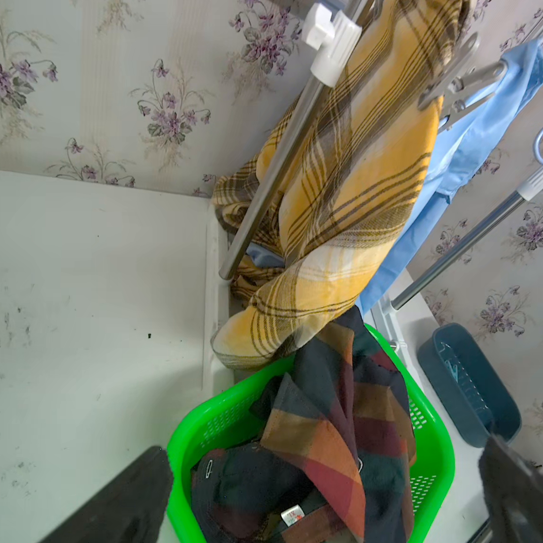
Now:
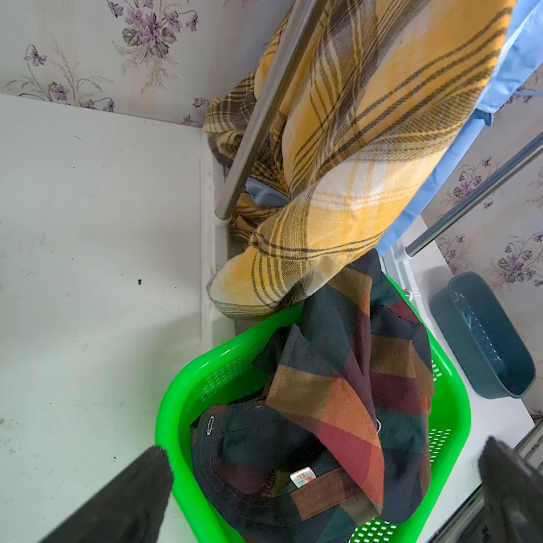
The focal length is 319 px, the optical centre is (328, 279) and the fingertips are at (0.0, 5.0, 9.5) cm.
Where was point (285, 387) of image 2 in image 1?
[277, 429]
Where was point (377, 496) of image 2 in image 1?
[358, 529]
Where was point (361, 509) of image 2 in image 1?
out of view
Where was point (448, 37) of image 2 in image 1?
[393, 164]
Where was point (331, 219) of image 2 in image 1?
[314, 287]
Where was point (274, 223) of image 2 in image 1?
[270, 288]
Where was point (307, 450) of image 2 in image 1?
[297, 491]
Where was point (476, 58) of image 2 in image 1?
[408, 183]
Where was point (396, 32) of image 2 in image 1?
[363, 148]
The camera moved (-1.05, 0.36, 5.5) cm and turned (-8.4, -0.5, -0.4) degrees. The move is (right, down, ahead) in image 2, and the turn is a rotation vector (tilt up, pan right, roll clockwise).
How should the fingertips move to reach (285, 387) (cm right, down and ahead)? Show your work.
In image 1: (277, 429)
Lens distortion: small, but non-square pixels can throw off triangulation
Depth by eye ≈ 26.0 cm
Right of the camera ≈ -3.5 cm
Down from the camera ≈ 8.2 cm
From the fingertips = (right, down, depth) − fingertips = (-3.5, 8.2, 26.0) − (0.0, 5.0, 9.5) = (-3.5, 3.2, 16.5) cm
If I closed now, would that point be between the fingertips? no
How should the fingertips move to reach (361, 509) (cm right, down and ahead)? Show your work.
In image 1: out of view, so can't triangulate
Depth by eye ≈ 25.2 cm
Right of the camera ≈ 2.6 cm
Down from the camera ≈ 17.0 cm
From the fingertips = (right, down, depth) − fingertips = (2.6, 17.0, 25.2) − (0.0, 5.0, 9.5) = (2.6, 12.0, 15.7) cm
If I closed now, would that point be between the fingertips? no
